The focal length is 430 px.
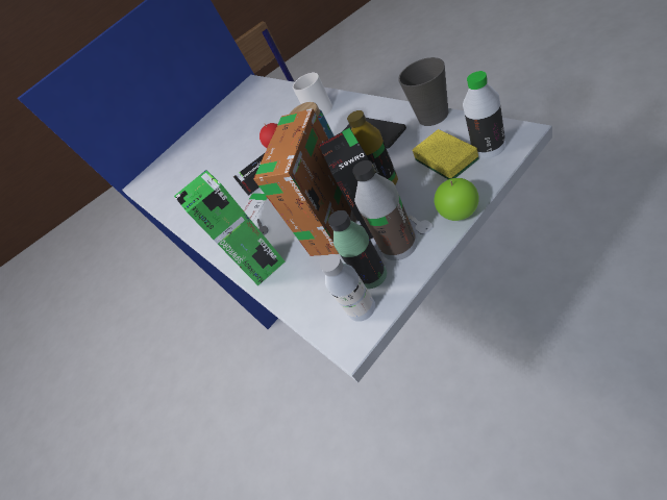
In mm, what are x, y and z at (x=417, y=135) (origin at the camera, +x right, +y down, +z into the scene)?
(174, -237, 894)

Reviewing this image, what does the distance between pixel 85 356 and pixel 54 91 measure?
1.68 metres

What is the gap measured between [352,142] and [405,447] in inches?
43.38

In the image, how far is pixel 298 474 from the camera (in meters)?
1.48

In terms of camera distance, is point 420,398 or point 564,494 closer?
point 564,494

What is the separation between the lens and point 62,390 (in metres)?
2.23

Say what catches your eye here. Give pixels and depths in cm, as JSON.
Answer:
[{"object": "bottle", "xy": [372, 145], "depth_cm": 75.1}, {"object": "box", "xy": [301, 181], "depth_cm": 66.7}]

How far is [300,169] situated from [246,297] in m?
1.19

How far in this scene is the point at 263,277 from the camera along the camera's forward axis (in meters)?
0.81

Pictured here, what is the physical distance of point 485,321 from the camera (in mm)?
1547

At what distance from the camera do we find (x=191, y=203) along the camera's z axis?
671 mm

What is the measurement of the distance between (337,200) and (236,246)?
197mm

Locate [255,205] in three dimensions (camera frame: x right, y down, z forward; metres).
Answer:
(-0.175, -0.100, 0.970)

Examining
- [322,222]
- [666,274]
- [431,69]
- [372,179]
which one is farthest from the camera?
[666,274]

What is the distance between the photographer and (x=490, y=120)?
715 millimetres

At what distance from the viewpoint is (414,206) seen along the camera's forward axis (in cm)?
77.7

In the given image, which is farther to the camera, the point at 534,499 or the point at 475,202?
the point at 534,499

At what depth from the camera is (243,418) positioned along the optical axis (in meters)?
1.70
